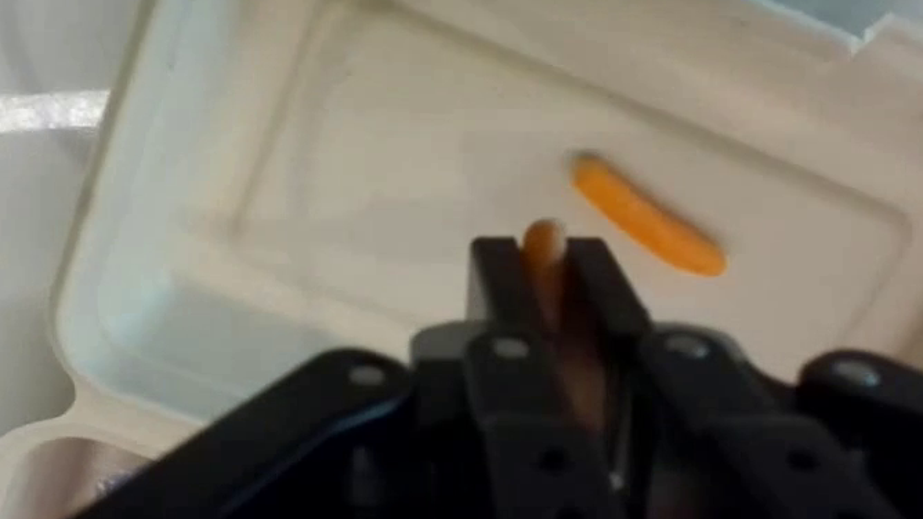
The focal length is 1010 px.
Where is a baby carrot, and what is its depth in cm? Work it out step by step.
Pixel: (634, 213)
Endpoints: (572, 165), (718, 274)
Apparent size = √((718 - 572)² + (274 - 165)²) = 182 px
Physical size ≈ 4.8 cm
Depth = focal length · physical size / apparent size = 1010 · 4.8 / 182 = 26.6 cm
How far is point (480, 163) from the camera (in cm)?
25.3
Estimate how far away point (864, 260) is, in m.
0.257
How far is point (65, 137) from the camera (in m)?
0.263
